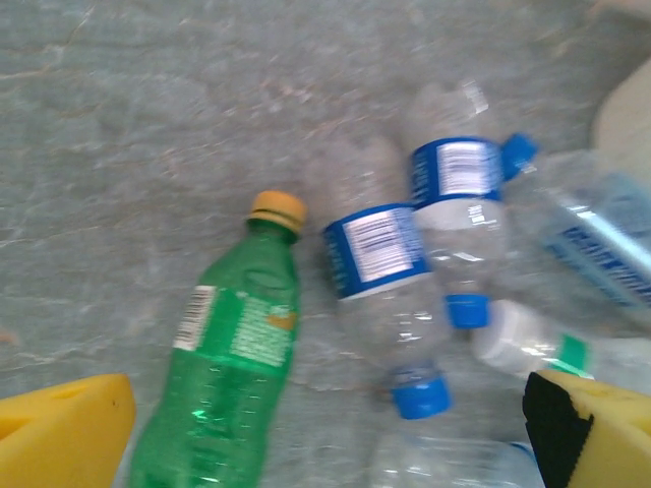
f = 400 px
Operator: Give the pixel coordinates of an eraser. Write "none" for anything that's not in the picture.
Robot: none
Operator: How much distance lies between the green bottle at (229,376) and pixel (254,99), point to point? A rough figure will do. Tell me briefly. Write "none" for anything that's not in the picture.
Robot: ~201 millimetres
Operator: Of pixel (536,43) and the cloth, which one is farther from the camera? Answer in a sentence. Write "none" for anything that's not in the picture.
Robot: none
